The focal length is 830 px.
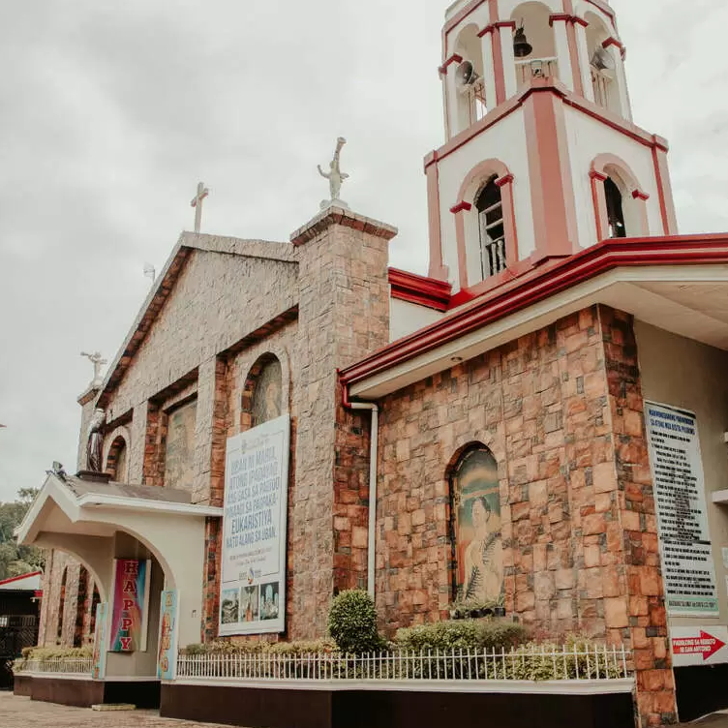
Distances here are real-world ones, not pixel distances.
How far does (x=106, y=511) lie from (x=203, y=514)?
6.15ft

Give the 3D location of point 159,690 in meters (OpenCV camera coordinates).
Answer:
(-4.19, 6.69, 17.02)

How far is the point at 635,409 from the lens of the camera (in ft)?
31.3

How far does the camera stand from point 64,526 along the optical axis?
1714 centimetres

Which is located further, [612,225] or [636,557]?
[612,225]

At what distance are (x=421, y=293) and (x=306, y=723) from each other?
26.0 feet

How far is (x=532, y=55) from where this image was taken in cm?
1980

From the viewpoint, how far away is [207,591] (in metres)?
15.4

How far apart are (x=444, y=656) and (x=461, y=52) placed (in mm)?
15001

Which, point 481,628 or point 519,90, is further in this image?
point 519,90

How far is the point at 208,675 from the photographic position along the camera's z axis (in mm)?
13166

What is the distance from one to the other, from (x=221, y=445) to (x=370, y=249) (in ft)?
17.3

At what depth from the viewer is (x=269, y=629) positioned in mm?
13452

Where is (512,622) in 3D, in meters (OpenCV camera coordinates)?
(1.74, 3.03, 9.69)

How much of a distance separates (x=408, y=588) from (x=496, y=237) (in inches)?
343

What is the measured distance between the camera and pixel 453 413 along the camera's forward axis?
11.7m

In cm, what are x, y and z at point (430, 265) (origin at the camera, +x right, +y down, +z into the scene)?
(143, -212, 1796)

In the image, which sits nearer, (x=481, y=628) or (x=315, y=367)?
(x=481, y=628)

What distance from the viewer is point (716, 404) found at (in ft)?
35.2

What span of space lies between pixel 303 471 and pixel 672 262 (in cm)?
696

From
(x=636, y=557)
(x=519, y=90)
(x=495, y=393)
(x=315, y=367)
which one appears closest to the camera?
(x=636, y=557)

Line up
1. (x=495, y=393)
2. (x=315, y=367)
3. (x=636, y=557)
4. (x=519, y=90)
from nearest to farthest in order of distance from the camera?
1. (x=636, y=557)
2. (x=495, y=393)
3. (x=315, y=367)
4. (x=519, y=90)

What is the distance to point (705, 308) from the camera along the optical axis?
961 centimetres
